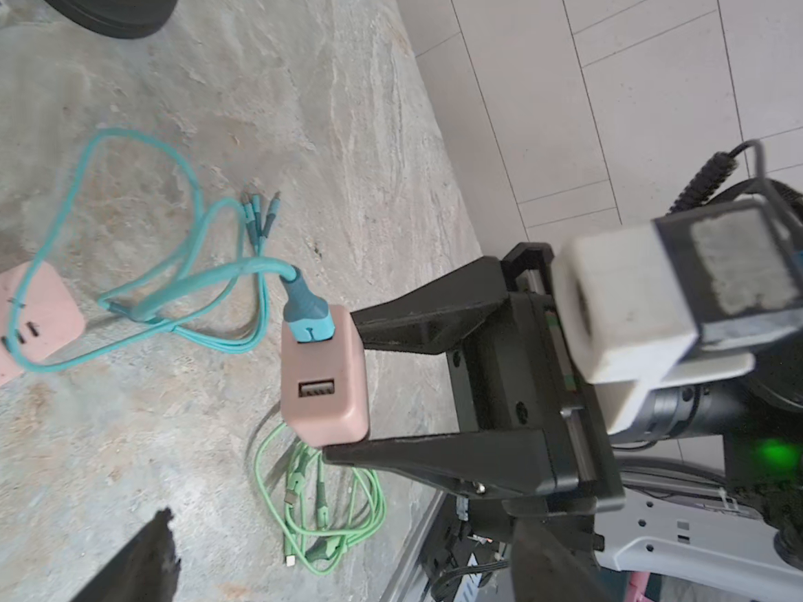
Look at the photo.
**Question:** Gripper pointing at the plug at pixel 306,315 with under 3.2 centimeters of offset from its axis? Yes or no?
**Answer:** yes

**Question:** How much more forward travel do the fingers need to be level with the plug at pixel 306,315? A rough figure will do.
**Answer:** 7 centimeters

**Question:** How far away along the pointing direction is the pink charger from the gripper fingertips? A rough figure will do.
**Answer:** 6 centimeters

